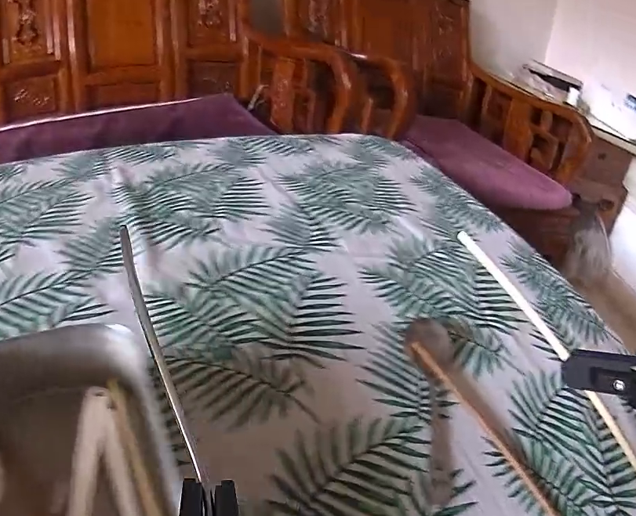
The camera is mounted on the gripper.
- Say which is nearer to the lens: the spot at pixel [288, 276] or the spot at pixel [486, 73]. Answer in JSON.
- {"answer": "spot at pixel [288, 276]"}
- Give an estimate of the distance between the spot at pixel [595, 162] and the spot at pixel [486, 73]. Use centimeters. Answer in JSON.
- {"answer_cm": 46.8}
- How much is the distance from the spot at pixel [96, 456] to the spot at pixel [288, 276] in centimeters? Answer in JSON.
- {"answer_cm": 24.5}
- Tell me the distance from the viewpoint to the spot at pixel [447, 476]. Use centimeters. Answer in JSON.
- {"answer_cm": 29.3}
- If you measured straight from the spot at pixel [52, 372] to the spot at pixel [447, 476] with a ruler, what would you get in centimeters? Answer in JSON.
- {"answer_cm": 26.9}
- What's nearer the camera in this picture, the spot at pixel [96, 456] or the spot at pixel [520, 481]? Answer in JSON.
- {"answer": "spot at pixel [96, 456]"}
